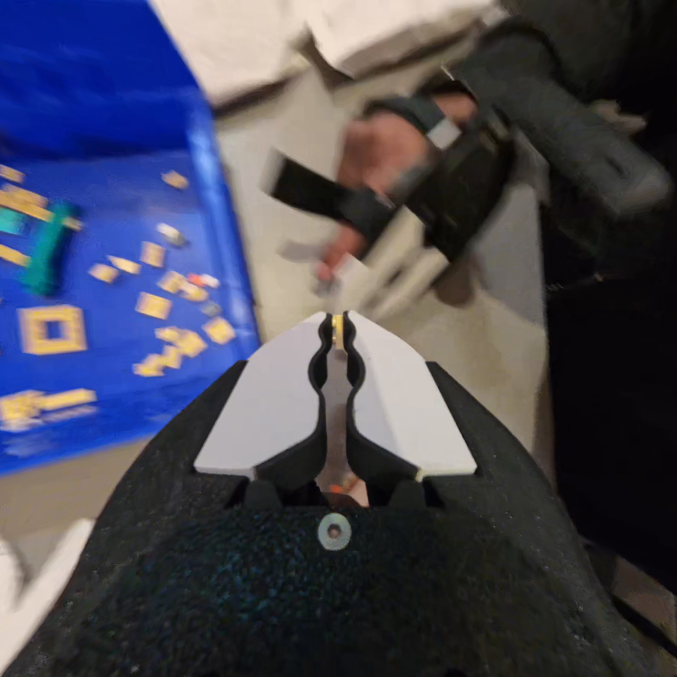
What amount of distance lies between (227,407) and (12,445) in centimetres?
18.6

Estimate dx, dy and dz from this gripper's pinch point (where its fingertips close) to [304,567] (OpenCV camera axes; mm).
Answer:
(-5, 47, -98)

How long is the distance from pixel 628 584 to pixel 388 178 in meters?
2.028

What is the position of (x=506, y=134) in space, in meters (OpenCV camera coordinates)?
(0.091, -0.112, 0.155)

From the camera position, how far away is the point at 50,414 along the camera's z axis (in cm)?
20.9

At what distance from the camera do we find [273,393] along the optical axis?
82mm

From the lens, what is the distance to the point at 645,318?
23.7 centimetres

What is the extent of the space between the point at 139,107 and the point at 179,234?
7.9 centimetres

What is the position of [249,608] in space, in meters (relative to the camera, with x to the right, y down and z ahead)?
(-0.013, 0.039, 0.041)

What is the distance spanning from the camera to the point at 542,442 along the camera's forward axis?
308mm

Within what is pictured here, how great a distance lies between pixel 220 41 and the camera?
204 mm

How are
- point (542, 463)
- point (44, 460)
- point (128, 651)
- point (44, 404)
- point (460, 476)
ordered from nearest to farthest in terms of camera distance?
point (128, 651)
point (460, 476)
point (44, 460)
point (44, 404)
point (542, 463)

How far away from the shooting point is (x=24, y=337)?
208 millimetres

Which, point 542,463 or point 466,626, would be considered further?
point 542,463

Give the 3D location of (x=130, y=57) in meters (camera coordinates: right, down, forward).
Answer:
(-0.116, -0.157, 0.159)

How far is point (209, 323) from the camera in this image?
0.234 m

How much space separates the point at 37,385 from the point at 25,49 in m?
0.203

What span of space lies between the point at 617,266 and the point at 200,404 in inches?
7.52

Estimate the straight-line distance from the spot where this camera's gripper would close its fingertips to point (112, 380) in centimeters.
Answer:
19.5

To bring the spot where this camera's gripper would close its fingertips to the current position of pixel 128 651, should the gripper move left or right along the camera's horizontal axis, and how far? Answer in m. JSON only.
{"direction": "left", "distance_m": 0.027}

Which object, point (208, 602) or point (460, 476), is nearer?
point (208, 602)

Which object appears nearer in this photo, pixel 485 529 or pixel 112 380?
pixel 485 529

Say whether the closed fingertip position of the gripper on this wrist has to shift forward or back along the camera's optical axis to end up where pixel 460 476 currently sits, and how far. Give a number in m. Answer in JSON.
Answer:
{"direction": "back", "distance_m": 0.081}

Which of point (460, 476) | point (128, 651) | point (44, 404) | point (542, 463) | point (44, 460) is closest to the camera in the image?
point (128, 651)

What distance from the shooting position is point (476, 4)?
0.245 metres

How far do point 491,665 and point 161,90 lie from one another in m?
0.279

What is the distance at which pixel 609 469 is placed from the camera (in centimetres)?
26.6
